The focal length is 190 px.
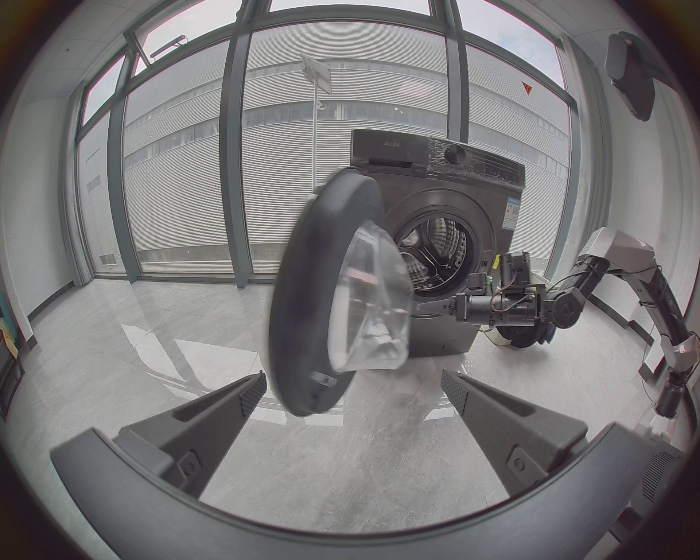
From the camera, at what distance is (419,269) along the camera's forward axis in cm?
88.4

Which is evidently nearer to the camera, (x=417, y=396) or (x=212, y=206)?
(x=417, y=396)

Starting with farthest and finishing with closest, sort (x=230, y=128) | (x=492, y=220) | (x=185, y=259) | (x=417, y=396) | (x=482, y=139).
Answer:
1. (x=185, y=259)
2. (x=482, y=139)
3. (x=230, y=128)
4. (x=417, y=396)
5. (x=492, y=220)

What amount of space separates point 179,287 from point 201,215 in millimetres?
638

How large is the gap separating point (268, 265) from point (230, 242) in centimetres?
34.0

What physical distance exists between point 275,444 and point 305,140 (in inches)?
59.03

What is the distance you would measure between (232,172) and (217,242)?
556 mm

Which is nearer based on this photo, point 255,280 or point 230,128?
point 230,128

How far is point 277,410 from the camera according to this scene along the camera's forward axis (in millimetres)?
551

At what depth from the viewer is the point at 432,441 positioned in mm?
456

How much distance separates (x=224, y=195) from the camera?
1024 millimetres

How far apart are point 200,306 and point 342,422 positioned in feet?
3.786

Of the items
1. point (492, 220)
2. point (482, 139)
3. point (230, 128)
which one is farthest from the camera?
point (482, 139)

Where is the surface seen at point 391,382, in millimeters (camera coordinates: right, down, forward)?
(163, 404, 676)

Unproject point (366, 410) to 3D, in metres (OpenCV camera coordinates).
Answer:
(0.057, 0.450, 0.571)

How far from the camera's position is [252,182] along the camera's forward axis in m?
1.132

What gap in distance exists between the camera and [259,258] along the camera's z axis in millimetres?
1374

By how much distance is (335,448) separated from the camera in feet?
1.476

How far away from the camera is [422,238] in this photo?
2.677 feet

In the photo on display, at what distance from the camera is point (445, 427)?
49.4cm

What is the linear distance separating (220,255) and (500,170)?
173.3 cm

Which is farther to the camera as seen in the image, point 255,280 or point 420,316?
point 255,280

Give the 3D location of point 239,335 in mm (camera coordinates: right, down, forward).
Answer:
(-559, 290, 868)
